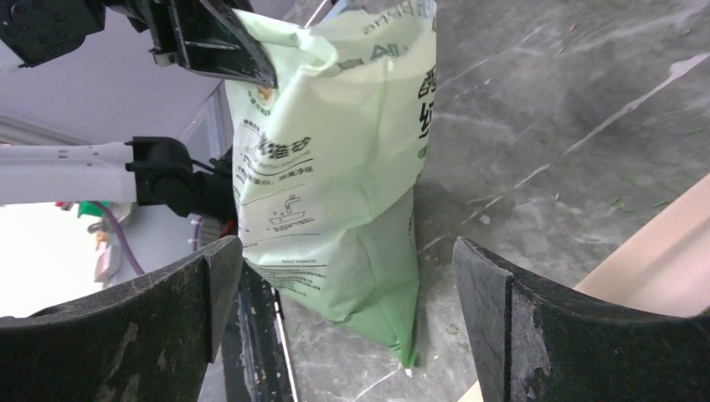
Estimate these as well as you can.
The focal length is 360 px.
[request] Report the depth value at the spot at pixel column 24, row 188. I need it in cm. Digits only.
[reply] 38.2
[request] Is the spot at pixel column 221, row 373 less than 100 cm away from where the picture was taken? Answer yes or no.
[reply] yes
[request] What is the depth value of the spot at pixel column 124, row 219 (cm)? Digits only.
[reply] 80.5
